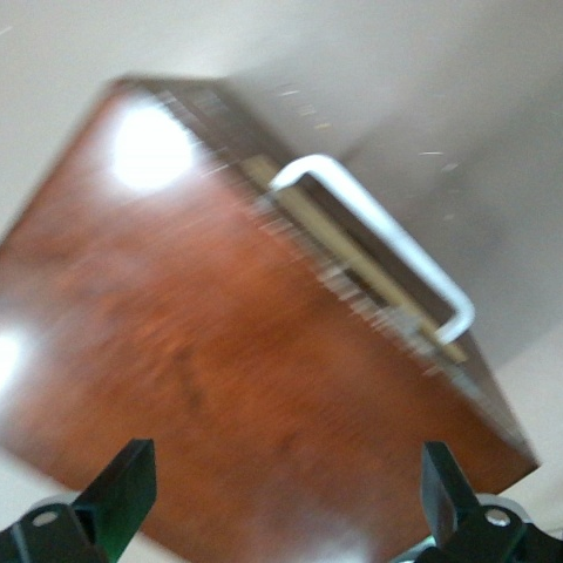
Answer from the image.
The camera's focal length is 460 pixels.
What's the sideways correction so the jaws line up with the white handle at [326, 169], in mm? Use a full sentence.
To line the gripper up with the white handle at [326, 169], it needs to move 16 millimetres to the right.

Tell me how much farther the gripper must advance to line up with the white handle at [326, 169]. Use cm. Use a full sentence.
Along the tool axis, the white handle at [326, 169] sits beyond the tool tip by 13.9 centimetres.

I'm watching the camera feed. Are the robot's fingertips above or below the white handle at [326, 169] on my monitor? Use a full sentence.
The robot's fingertips appear below the white handle at [326, 169] in the image.

